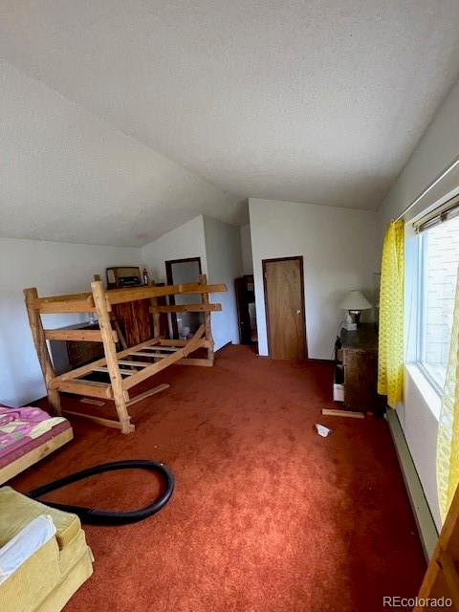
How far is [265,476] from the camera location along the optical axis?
2117 millimetres

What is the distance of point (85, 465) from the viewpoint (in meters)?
2.41

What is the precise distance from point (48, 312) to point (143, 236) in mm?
2703

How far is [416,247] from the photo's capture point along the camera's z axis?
7.21ft

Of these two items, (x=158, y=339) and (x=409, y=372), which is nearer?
(x=409, y=372)

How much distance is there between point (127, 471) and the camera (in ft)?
7.50

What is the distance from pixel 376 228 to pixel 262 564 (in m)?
4.08

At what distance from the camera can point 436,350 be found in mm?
2012

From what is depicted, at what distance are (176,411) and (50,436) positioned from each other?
4.25ft

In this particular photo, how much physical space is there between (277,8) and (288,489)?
2609 millimetres

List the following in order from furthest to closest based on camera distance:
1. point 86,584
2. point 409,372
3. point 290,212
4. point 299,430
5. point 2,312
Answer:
1. point 290,212
2. point 2,312
3. point 299,430
4. point 409,372
5. point 86,584

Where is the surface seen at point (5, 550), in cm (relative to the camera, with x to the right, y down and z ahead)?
(-98, 107, 116)

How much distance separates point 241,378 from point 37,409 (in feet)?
8.42

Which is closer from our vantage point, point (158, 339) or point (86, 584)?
point (86, 584)

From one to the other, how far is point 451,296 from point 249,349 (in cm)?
408

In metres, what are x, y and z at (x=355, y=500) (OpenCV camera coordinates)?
(0.88, 1.36, 1.85)

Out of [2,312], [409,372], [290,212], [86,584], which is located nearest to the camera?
[86,584]

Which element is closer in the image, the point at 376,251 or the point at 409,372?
the point at 409,372

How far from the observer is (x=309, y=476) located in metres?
2.08

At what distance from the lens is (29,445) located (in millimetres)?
2275

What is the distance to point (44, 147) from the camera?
229 cm

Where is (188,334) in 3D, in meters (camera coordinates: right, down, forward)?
(-0.92, 0.64, 6.03)

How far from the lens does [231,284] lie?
6.11 m
